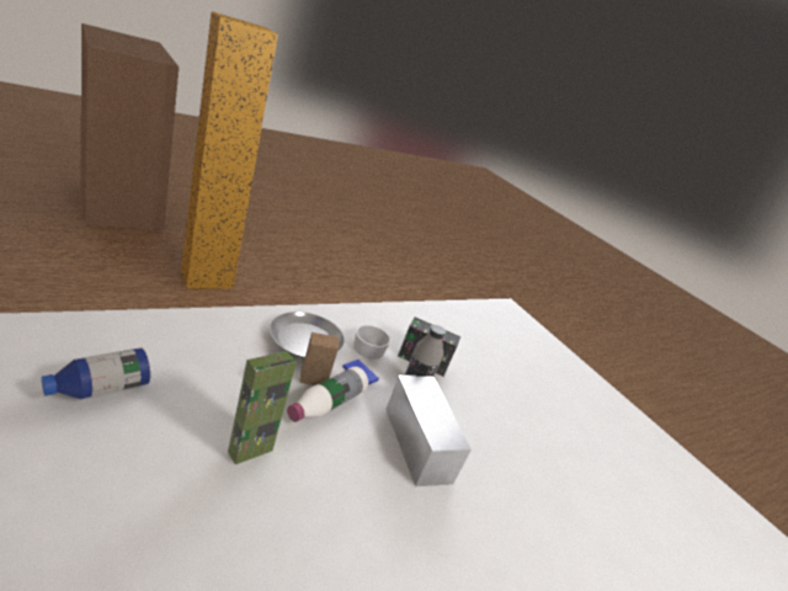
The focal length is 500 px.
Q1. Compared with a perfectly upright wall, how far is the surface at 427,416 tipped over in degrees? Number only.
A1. 90

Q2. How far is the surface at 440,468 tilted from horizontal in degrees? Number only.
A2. 90

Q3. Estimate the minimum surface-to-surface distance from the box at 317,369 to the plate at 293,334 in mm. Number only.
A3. 18

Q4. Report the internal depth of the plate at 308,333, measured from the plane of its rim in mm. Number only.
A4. 17

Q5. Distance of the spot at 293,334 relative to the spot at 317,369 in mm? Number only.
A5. 160

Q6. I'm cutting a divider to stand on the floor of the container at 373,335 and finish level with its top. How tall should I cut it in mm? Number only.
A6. 33

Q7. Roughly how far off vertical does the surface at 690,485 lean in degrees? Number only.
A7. 90

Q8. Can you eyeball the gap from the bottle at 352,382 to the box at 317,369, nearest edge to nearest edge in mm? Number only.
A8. 7

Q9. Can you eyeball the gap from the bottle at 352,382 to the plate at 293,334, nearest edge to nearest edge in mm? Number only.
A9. 59

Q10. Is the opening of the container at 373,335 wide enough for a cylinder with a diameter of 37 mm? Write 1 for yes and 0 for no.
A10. 1

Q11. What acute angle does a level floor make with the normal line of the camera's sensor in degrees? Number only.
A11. 27

